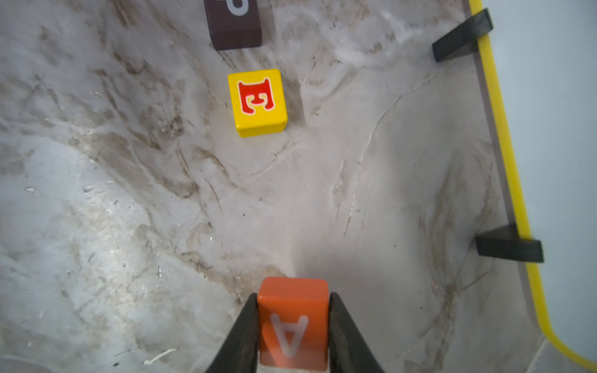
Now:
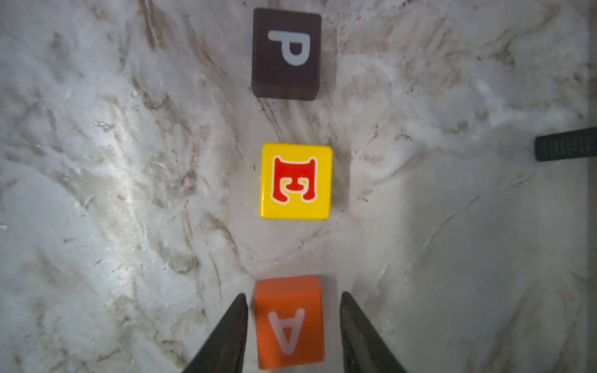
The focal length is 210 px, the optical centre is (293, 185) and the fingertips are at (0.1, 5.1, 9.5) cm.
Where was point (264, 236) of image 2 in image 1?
[245, 156]
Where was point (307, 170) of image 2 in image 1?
[264, 87]
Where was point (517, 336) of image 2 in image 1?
[451, 194]
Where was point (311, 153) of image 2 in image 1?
[264, 75]
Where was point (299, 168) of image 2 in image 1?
[258, 87]
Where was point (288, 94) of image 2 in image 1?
[240, 43]
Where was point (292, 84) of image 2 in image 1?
[241, 30]
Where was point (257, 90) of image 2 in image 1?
[216, 44]
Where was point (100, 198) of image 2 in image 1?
[107, 151]
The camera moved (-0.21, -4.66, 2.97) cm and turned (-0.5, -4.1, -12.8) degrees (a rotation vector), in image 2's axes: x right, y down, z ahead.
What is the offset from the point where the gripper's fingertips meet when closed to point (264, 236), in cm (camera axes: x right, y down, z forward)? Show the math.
Match in image 1: (245, 156)
Lens distortion: small
Corrected for the turn = (245, 156) rotated by (0.5, 4.1, 12.8) degrees = (268, 146)
Disparity in y = 146 − 236 = -90 px
Pixels from centre = 146 − 185 = -39 px
Depth = (focal length × move down − pixels from centre × move ahead) / disparity = (210 × (-4.66) − (-39) × 2.97) / (-90) = (-978.6 − (-115.83)) / (-90) = -862.77 / (-90) = 9.6 cm
Right of the camera = (x − centre x) × depth / focal length = (264 − 293) × 9.6 / 210 = -1.3 cm
Down from the camera = (y − centre y) × depth / focal length = (236 − 185) × 9.6 / 210 = 2.3 cm
Offset = (right, down, depth) − fingertips = (-1.3, 2.3, 9.6) − (0.1, 5.1, 9.5) = (-1.4, -2.8, 0.1) cm
Would the fingertips close on that exact spot? no
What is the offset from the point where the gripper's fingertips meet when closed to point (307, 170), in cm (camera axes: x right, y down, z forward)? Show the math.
Match in image 1: (264, 87)
Lens distortion: small, but non-square pixels can throw off triangulation
Depth by eye ≈ 8.5 cm
Right of the camera = (x − centre x) × depth / focal length = (307 − 293) × 8.5 / 210 = 0.6 cm
Down from the camera = (y − centre y) × depth / focal length = (170 − 185) × 8.5 / 210 = -0.6 cm
Offset = (right, down, depth) − fingertips = (0.6, -0.6, 8.5) − (0.1, 5.1, 9.5) = (0.5, -5.7, -1.0) cm
Would the fingertips close on that exact spot? no
